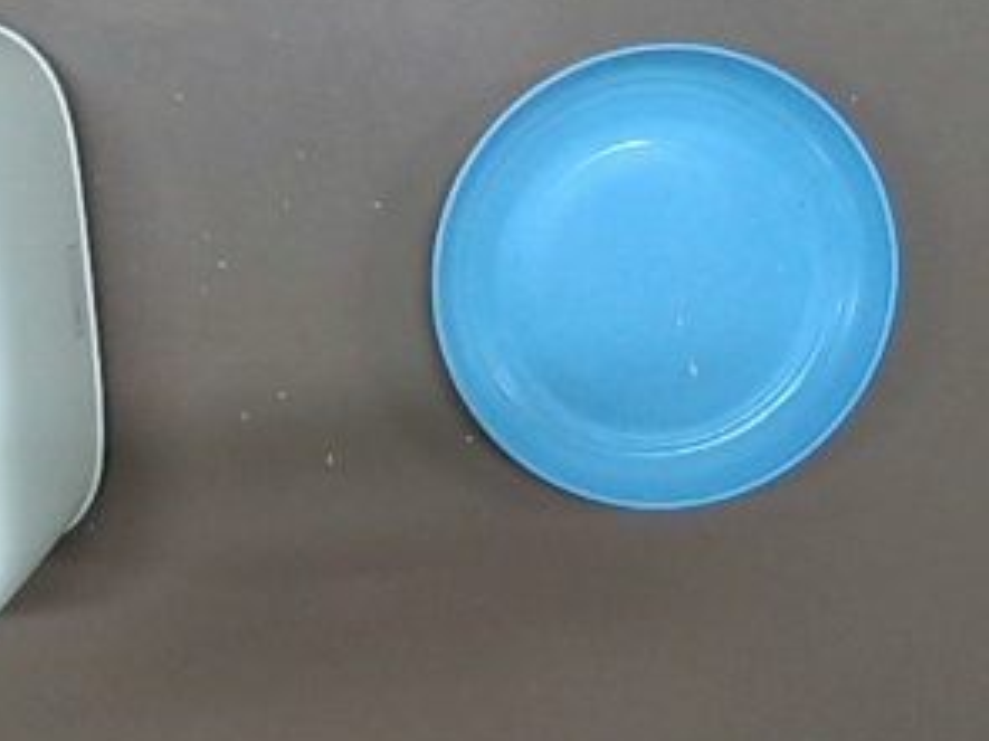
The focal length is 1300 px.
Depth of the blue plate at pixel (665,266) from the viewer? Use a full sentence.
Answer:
The blue plate at pixel (665,266) is at a depth of 56.4 centimeters.
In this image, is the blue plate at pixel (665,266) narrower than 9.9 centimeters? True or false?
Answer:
False.
